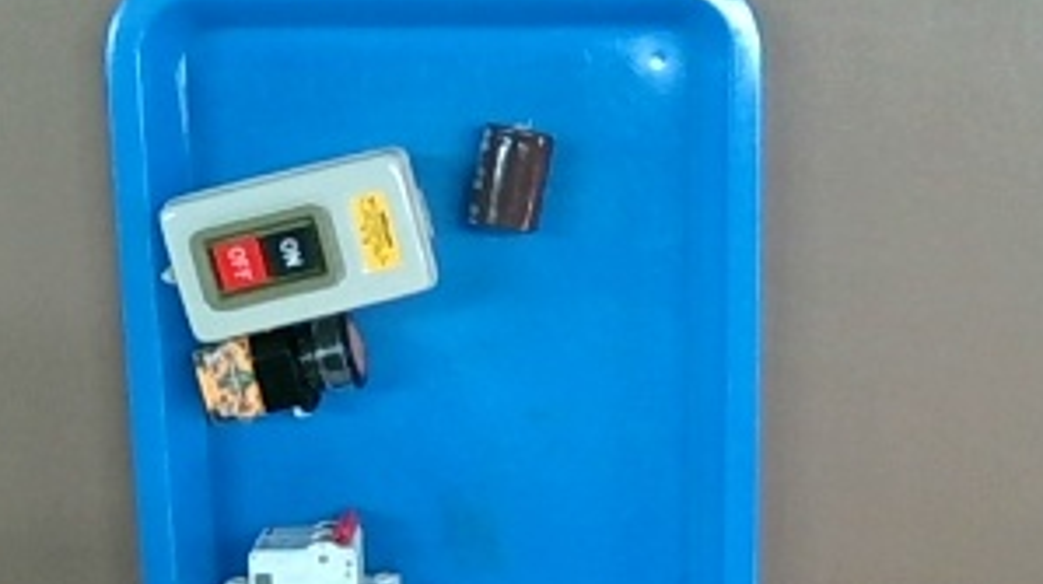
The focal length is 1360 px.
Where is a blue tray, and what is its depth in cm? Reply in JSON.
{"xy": [544, 459], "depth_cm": 60.9}
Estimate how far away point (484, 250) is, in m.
0.589
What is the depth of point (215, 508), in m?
0.597
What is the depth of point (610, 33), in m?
0.575
